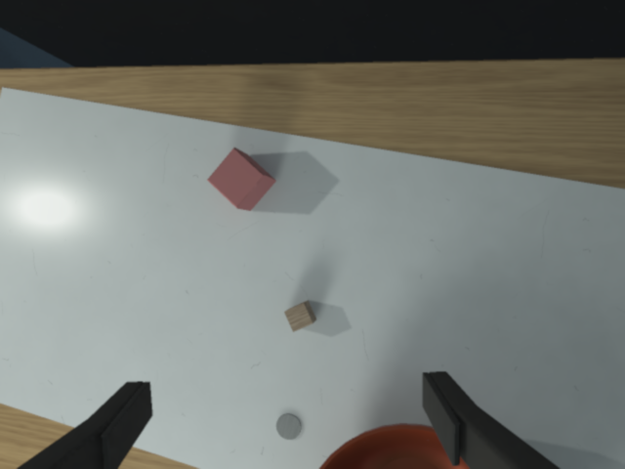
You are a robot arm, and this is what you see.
Query: Straight-line distance, the coin at x=288, y=426 to the cube at x=300, y=316? Give it in mm. Digits only.
Result: 108
Query: Quick one: pixel x=195, y=262 nearer the lens than pixel x=517, y=295? Answer yes or no.
Result: no
Query: Estimate the distance from the camera to the cube at x=300, y=316. Give it in mm. Digits only.
Result: 391
Query: Tell me how far into the scene pixel x=511, y=233 sits, measured from the camera. Give it in mm. Digits only.
Result: 376
Query: Given pixel x=622, y=119 and pixel x=142, y=325, return the one closer to the camera.
Result: pixel x=622, y=119
Query: Not the pixel distance, the real one: how far is pixel x=517, y=295 from pixel x=427, y=122? Give it in mm. Digits only.
Result: 168
